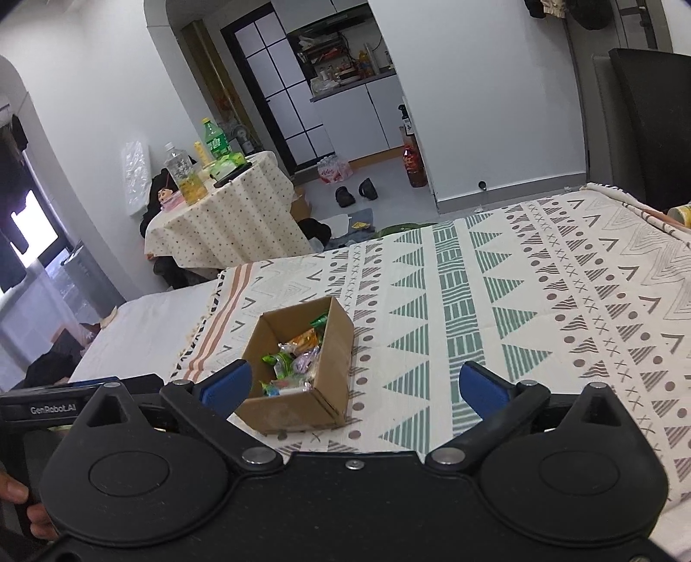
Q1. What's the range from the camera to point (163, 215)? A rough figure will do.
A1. 107 cm

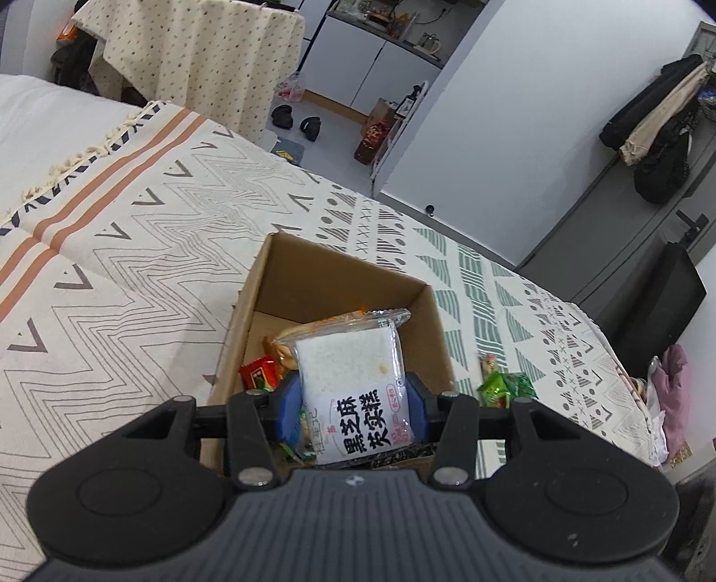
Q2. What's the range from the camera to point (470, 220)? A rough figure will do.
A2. 162 cm

